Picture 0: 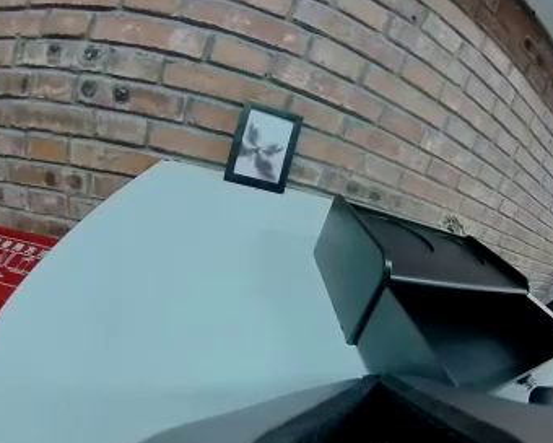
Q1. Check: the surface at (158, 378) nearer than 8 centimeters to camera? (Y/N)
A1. N

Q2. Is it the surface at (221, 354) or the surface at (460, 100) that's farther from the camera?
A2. the surface at (460, 100)

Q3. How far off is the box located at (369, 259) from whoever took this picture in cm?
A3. ~17 centimeters

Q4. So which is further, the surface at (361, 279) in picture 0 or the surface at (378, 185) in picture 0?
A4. the surface at (378, 185) in picture 0

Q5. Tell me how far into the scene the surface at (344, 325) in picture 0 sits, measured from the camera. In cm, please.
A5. ~18 centimeters

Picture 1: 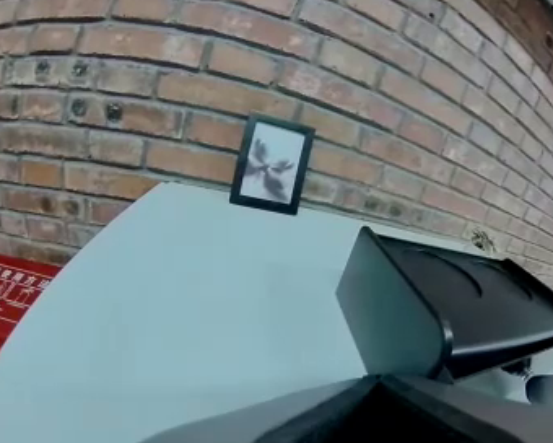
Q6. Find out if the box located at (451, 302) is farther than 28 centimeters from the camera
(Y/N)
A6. N

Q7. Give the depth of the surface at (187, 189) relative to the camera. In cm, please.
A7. ~44 centimeters

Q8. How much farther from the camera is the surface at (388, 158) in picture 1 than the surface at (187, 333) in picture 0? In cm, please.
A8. 27 centimeters

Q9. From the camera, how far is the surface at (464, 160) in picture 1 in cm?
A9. ~44 centimeters

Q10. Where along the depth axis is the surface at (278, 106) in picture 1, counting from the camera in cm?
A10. ~41 centimeters

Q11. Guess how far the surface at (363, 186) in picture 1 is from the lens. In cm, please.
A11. ~46 centimeters

